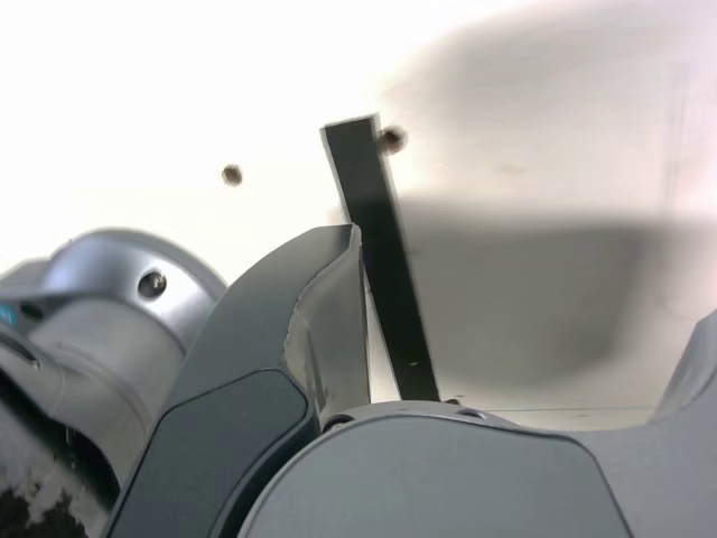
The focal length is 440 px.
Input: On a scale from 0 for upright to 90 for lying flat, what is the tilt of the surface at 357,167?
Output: 90 degrees.
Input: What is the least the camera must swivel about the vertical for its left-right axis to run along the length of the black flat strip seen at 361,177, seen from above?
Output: 75 degrees.
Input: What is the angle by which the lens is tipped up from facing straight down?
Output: 34 degrees.
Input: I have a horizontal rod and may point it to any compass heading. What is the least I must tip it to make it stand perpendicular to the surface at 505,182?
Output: 90 degrees.
